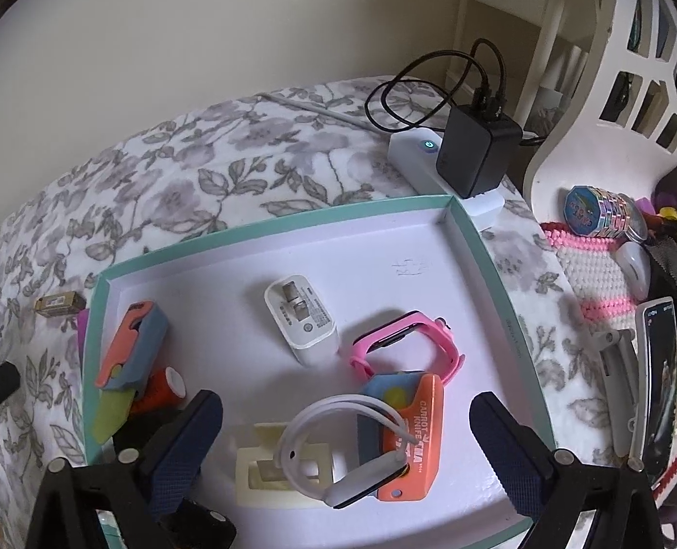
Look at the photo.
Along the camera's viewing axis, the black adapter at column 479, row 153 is 6.8 in out.
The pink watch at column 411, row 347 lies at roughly 7.2 in from the camera.
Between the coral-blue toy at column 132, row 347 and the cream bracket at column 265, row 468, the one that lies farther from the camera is the coral-blue toy.
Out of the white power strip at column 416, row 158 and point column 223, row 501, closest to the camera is point column 223, row 501.
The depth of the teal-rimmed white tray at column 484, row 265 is 7.5 in.
